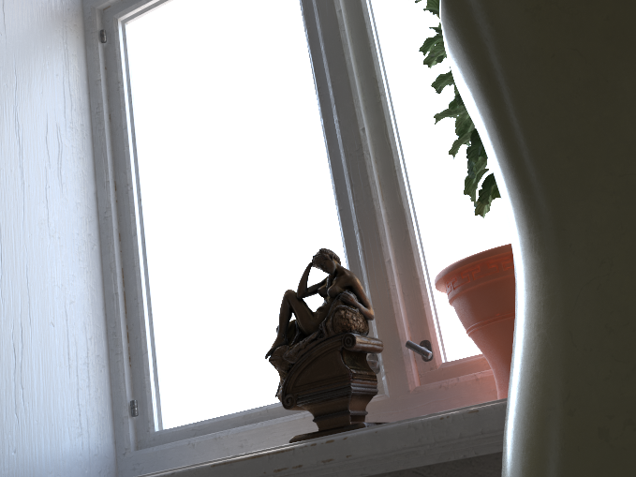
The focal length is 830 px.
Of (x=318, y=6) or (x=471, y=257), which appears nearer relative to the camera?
(x=471, y=257)

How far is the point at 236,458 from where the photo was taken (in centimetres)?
139

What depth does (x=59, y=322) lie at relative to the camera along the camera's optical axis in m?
1.75

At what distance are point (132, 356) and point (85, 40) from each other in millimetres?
822

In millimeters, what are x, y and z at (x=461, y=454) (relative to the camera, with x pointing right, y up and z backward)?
(211, -316, -1234)

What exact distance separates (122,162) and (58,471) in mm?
726

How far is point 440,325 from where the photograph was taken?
5.05ft

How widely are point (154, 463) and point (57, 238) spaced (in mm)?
525

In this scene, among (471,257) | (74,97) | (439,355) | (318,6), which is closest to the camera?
(471,257)

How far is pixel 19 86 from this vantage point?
1.84 meters

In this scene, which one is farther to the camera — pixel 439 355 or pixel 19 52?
pixel 19 52

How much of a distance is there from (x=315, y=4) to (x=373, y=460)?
0.96 metres

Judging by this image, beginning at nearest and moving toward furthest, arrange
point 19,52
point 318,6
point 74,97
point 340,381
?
1. point 340,381
2. point 318,6
3. point 19,52
4. point 74,97

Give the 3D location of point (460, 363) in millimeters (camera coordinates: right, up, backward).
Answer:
(251, -219, -1472)

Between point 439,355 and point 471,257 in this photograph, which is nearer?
point 471,257

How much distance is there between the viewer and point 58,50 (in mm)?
1995

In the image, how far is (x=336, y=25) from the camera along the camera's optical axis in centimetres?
171

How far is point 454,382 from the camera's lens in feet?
4.73

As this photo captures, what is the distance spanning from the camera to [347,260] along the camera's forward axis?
162cm

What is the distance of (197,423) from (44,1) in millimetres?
1079

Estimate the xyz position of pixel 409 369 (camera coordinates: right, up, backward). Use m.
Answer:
(0.16, -0.23, -1.49)

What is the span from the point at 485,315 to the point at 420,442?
211 mm

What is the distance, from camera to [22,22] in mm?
1911
